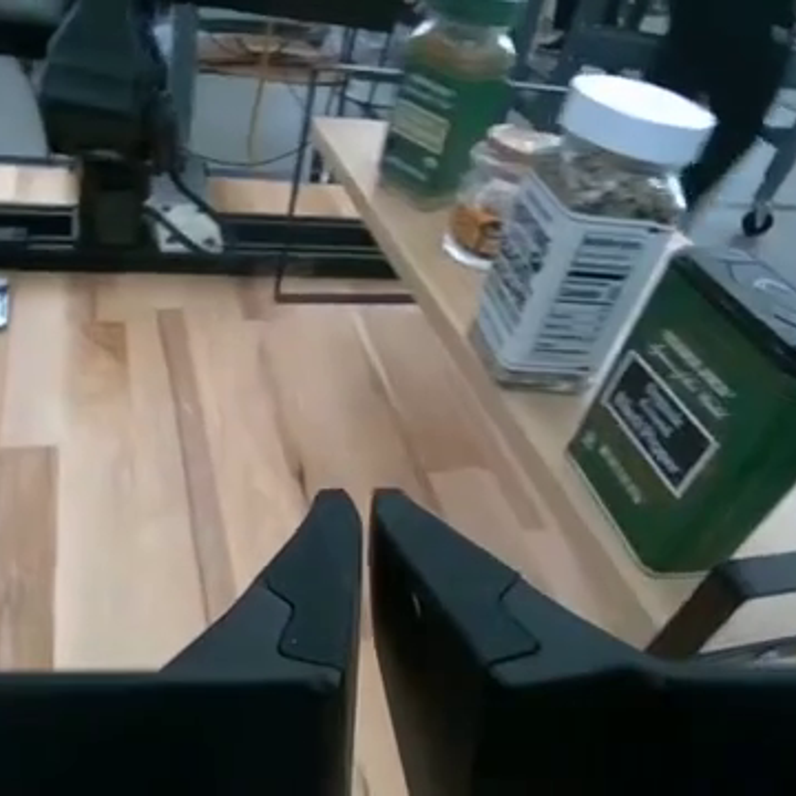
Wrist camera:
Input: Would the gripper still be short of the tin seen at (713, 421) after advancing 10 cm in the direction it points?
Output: no
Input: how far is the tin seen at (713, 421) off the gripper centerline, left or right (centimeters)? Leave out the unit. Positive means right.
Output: 10.2
